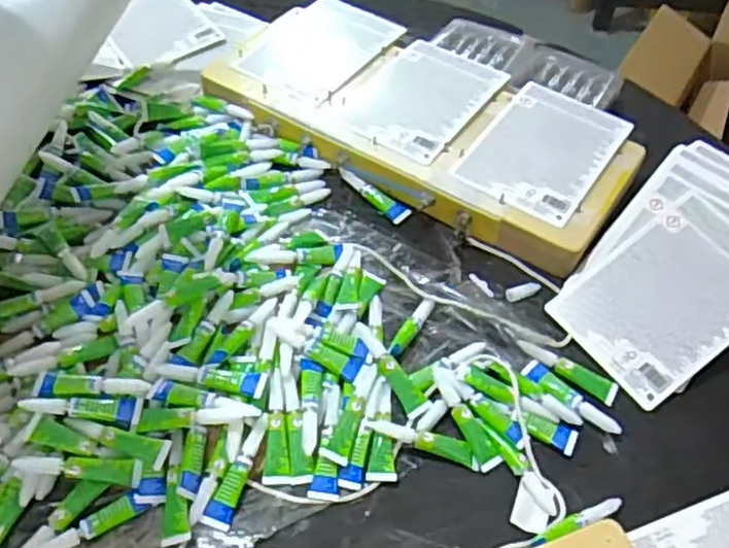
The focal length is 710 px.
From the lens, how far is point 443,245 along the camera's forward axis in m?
0.641

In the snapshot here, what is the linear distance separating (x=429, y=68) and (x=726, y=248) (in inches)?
13.34

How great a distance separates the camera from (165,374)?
0.512 metres

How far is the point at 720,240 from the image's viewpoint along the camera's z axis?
0.585 meters

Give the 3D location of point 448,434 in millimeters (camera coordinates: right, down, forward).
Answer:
(62, 119, 524)

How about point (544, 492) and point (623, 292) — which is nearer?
point (544, 492)

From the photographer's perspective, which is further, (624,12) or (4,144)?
(624,12)

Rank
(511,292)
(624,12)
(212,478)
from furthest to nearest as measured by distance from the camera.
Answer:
1. (624,12)
2. (511,292)
3. (212,478)

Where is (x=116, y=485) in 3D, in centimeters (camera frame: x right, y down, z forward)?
(-16.9, 14.4, 48.1)

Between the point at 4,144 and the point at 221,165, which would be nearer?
the point at 4,144

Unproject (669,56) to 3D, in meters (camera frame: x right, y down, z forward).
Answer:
(0.608, -0.434, 1.409)

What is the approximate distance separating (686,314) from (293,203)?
0.350 metres

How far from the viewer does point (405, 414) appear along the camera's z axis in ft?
1.735

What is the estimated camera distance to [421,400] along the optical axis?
530 mm

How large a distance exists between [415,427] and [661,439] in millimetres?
184

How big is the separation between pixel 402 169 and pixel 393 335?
0.168 metres

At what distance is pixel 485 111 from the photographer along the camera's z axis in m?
0.696

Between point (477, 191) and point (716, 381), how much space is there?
0.248m

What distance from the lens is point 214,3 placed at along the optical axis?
0.866m

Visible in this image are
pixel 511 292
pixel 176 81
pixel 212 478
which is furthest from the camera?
pixel 176 81

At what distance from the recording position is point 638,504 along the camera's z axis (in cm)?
49.1

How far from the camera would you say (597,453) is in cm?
51.6

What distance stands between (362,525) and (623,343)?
0.254m
